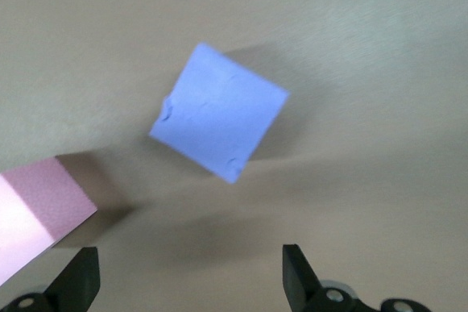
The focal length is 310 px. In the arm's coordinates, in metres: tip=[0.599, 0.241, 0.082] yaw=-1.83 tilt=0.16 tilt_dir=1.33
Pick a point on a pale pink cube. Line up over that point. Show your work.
Pale pink cube: at (34, 203)
Going straight down, the gripper lands at: (214, 197)
Error right in the picture ~ -0.118 m
Error up in the picture ~ 0.008 m
Picture right, in the arm's axes = (cos(yaw), sin(yaw)) = (cos(-1.83), sin(-1.83)) = (-0.256, -0.967)
Picture up, in the arm's axes = (-sin(yaw), cos(yaw)) = (0.967, -0.256)
Move = error right * picture right + error up * picture up = -0.118 * (-0.256, -0.967) + 0.008 * (0.967, -0.256) = (0.038, 0.112) m
New position = tip + move = (0.599, 0.241) + (0.038, 0.112) = (0.637, 0.353) m
Distance to move = sqrt(0.038**2 + 0.112**2) = 0.118 m
Already lined up (within 0.02 m)? 0.118 >= 0.02, so no
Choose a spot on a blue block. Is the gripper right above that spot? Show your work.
Blue block: at (220, 110)
Going straight down, the gripper lands at: (214, 197)
Error right in the picture ~ 0.012 m
Error up in the picture ~ 0.072 m
Picture right, in the arm's axes = (cos(yaw), sin(yaw)) = (cos(-1.83), sin(-1.83)) = (-0.256, -0.967)
Picture up, in the arm's axes = (-sin(yaw), cos(yaw)) = (0.967, -0.256)
Move = error right * picture right + error up * picture up = 0.012 * (-0.256, -0.967) + 0.072 * (0.967, -0.256) = (0.067, -0.030) m
New position = tip + move = (0.599, 0.241) + (0.067, -0.030) = (0.666, 0.211) m
Distance to move = sqrt(0.067**2 + (-0.030)**2) = 0.073 m
Lined up (within 0.02 m)? 0.073 >= 0.02, so no
